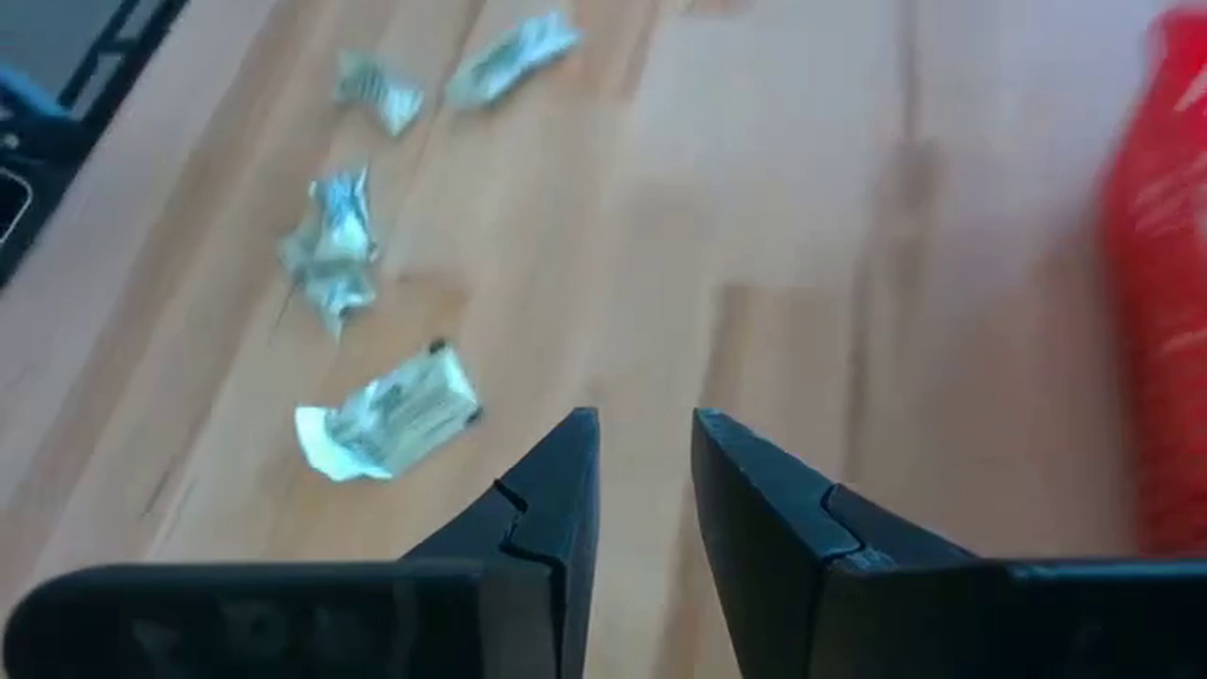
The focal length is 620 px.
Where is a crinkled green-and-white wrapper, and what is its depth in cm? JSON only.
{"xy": [366, 436], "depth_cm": 20.5}
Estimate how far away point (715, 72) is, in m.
0.24
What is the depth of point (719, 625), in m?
0.17
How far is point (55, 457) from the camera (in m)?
0.23
